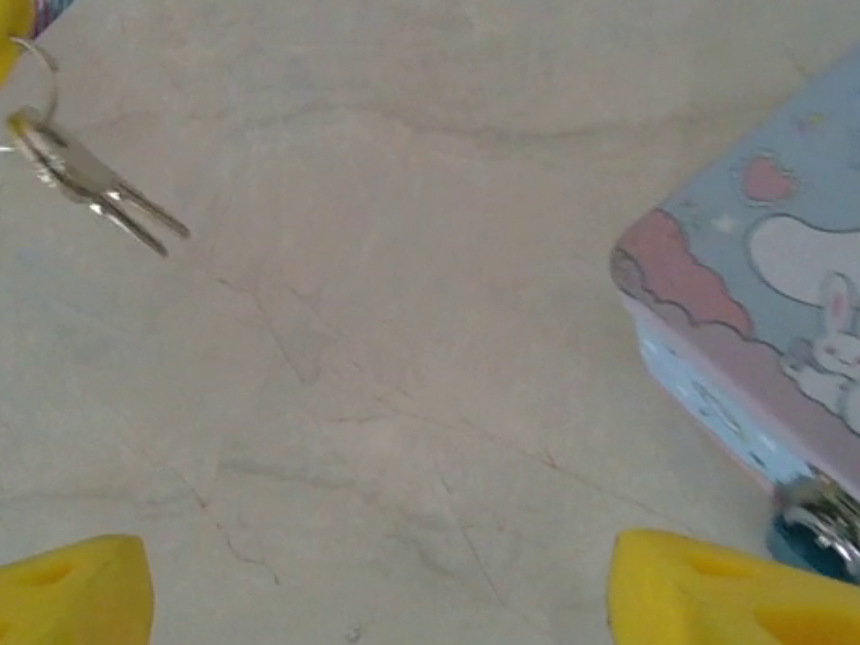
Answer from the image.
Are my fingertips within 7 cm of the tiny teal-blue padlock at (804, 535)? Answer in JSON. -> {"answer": false}
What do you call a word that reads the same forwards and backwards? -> A palindrome
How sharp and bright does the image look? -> It is slightly soft and grainy, with dull, muted lighting.
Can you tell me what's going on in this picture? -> Two yellow gripper fingers hover over a pale, veined surface with small keys on a ring at the upper left and a cartoon-printed box with a lock at the right.
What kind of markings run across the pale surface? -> Thin, marble-like veins
